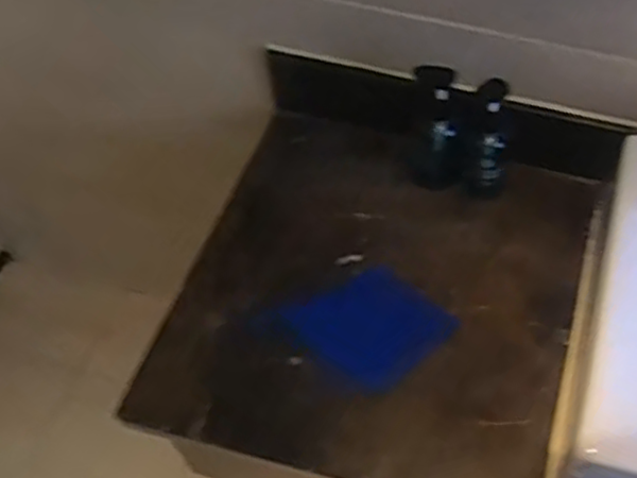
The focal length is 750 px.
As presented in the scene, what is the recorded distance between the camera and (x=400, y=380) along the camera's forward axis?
853mm

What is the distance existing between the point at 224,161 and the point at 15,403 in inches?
29.28

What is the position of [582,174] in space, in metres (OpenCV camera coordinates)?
(0.362, -0.087, 1.005)

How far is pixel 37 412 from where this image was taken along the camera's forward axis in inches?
64.41

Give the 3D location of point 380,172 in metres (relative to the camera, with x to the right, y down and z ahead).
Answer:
(0.090, -0.089, 1.052)

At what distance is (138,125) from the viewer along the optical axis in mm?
1368

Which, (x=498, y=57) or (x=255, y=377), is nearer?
(x=255, y=377)

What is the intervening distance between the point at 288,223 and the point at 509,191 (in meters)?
0.298

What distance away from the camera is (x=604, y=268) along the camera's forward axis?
2.838ft

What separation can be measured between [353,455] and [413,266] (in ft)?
0.870

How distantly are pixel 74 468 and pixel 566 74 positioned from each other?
3.931 feet

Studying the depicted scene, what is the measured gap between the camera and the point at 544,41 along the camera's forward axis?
912mm

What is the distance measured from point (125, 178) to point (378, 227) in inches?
25.55

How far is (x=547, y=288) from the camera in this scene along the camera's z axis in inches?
36.67

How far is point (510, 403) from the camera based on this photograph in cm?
81.6

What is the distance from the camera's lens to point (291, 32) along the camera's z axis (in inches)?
41.84

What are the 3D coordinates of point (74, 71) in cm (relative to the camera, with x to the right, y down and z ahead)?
(-38.6, -26.4, 132.9)

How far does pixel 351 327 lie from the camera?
2.997 ft

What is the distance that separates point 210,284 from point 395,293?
0.227m
